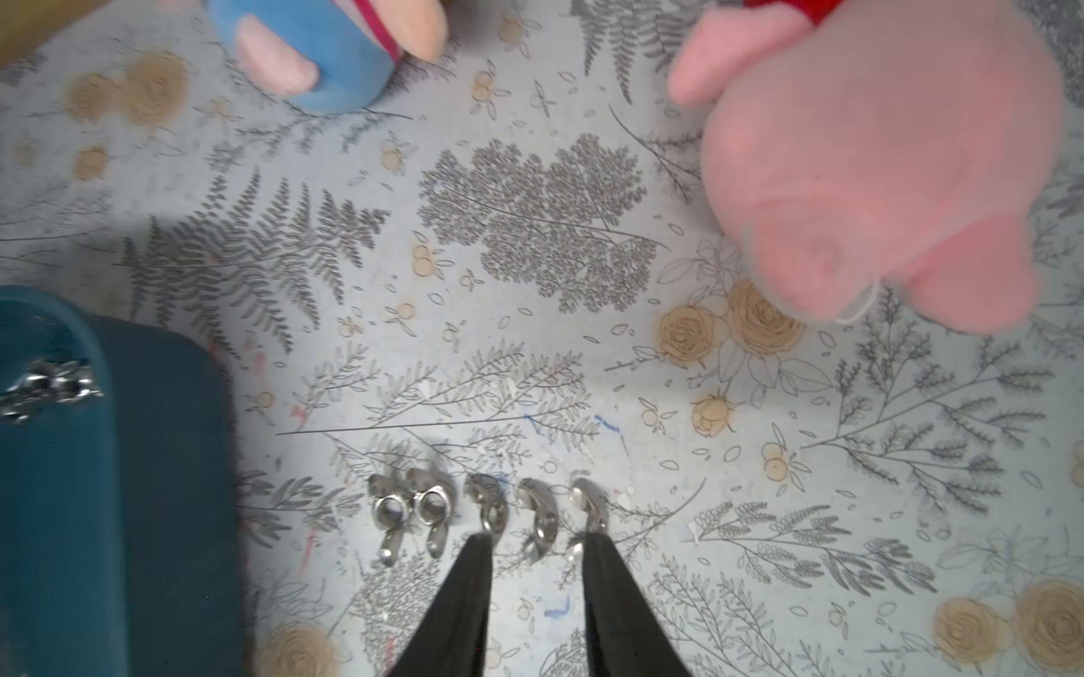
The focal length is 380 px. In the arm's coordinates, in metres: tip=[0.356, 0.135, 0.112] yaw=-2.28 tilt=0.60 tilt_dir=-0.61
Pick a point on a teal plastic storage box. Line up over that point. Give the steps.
Teal plastic storage box: pixel (118, 537)
Going straight down, the gripper lands at: (551, 474)
Offset right in the picture ≈ -0.154 m
Offset up in the picture ≈ -0.012 m
Picture right, in the arm's axes = (cos(yaw), sin(yaw)) = (cos(-2.28), sin(-2.28)) = (-0.651, -0.759)
Picture up, in the arm's axes = (-sin(yaw), cos(yaw)) = (0.759, -0.651)
Move = offset right · picture right + offset up · picture up = -0.154 · (-0.651, -0.759) + (-0.012) · (0.759, -0.651) = (0.091, 0.125) m
New position = tip + move = (0.356, 0.135) + (0.091, 0.125) = (0.447, 0.260) m
Length of the move = √(0.091² + 0.125²) = 0.155 m
Lined up to begin with (within 0.02 m)? 0.155 ≥ 0.02, so no
